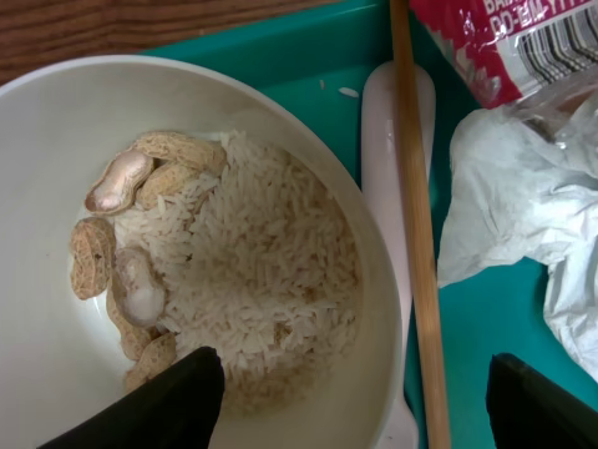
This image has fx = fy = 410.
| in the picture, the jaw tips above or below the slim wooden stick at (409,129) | below |
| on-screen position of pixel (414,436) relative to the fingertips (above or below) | below |
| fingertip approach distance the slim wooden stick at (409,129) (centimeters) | 4.4 |
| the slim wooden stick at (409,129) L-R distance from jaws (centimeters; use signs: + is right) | 1.6 |
